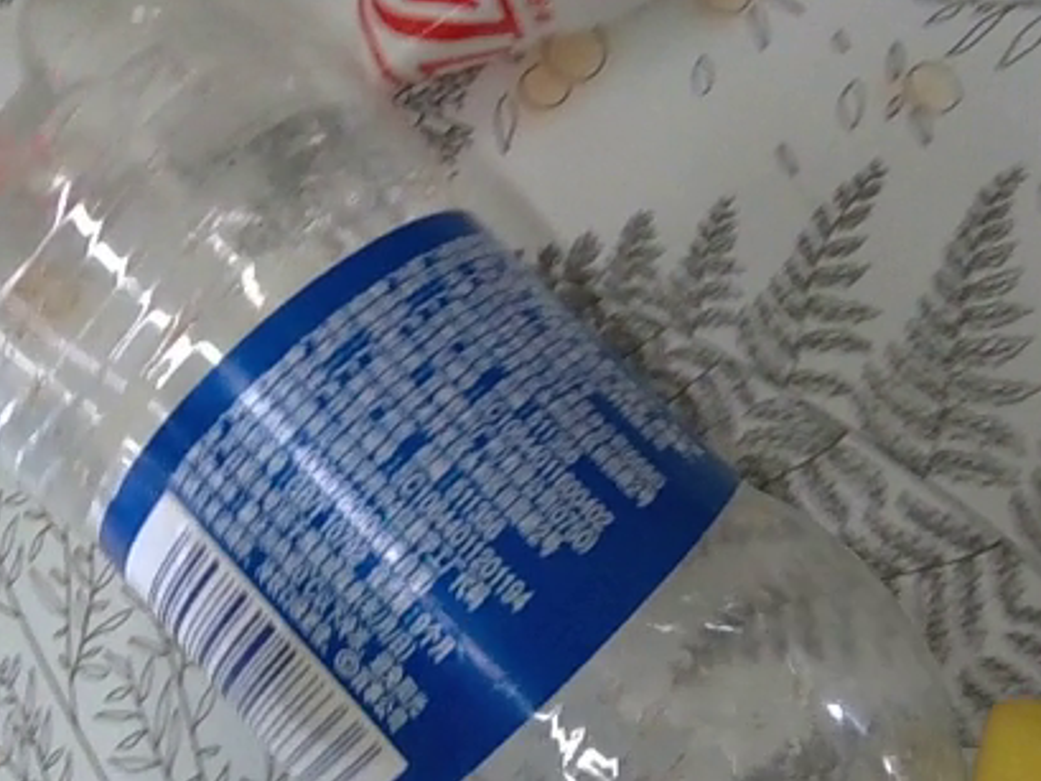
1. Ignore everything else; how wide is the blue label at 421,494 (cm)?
It's about 4.8 centimetres across.
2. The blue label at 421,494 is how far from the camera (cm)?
8.4 centimetres, roughly.
